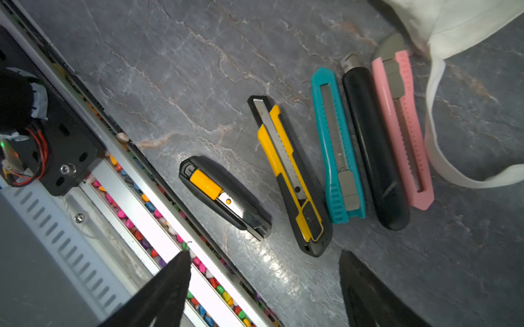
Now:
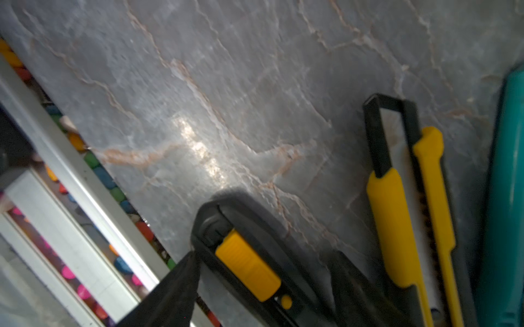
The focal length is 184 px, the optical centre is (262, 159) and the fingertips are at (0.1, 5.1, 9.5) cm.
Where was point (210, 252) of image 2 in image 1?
[188, 181]
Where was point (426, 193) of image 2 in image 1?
[277, 131]
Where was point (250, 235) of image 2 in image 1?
[205, 169]
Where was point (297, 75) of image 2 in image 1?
[223, 94]
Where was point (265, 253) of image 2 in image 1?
[213, 177]
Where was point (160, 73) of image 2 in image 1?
[164, 104]
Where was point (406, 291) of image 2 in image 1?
[278, 177]
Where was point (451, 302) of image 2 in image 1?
[299, 179]
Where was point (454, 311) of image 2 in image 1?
[302, 184]
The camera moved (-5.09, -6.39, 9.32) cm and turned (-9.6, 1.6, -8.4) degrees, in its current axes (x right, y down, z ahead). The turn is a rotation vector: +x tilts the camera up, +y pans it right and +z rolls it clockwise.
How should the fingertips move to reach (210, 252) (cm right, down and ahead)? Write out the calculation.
In image 1: (188, 181)
Lens distortion: small
Without the rotation = (188, 181) rotated by (9.6, -1.6, 8.4) degrees = (182, 139)
Disparity in y = 139 - 252 = -113 px
Pixels from centre = 139 - 159 = -20 px
Depth = (focal length * move down - pixels from centre * move ahead) / disparity = (184 * (-6.39) - (-20) * 9.32) / (-113) = (-1175.76 - (-186.4)) / (-113) = -989.36 / (-113) = 8.8 cm
Right of the camera: about -2.5 cm
Down from the camera: about 4.2 cm
From the fingertips = (right, down, depth) - fingertips = (-2.5, 4.2, 8.8) - (0.1, 5.1, 9.5) = (-2.6, -0.9, -0.7) cm
Between the fingers? maybe
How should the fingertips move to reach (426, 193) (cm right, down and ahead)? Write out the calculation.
In image 1: (277, 131)
Lens distortion: small
Without the rotation = (277, 131) rotated by (9.6, -1.6, 8.4) degrees = (279, 101)
Disparity in x = 279 - 426 = -147 px
Pixels from centre = 279 - 262 = 17 px
Depth = (focal length * move right - pixels from centre * move ahead) / disparity = (184 * (-5.09) - 17 * 9.32) / (-147) = (-936.56 - 158.44) / (-147) = -1095 / (-147) = 7.4 cm
Right of the camera = (x - centre x) * depth / focal length = (426 - 262) * 7.4 / 184 = 6.6 cm
Down from the camera = (y - centre y) * depth / focal length = (193 - 159) * 7.4 / 184 = 1.4 cm
From the fingertips = (right, down, depth) - fingertips = (6.6, 1.4, 7.4) - (0.1, 5.1, 9.5) = (6.5, -3.7, -2.1) cm
Between the fingers? no
